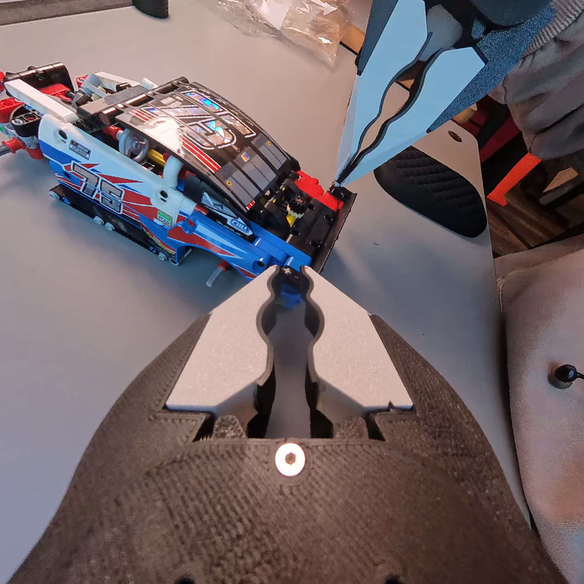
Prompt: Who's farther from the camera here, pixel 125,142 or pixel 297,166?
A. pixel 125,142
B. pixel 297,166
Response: B

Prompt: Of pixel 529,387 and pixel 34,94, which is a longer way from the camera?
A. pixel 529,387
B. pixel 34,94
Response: A

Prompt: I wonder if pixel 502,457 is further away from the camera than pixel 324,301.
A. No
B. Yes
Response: B

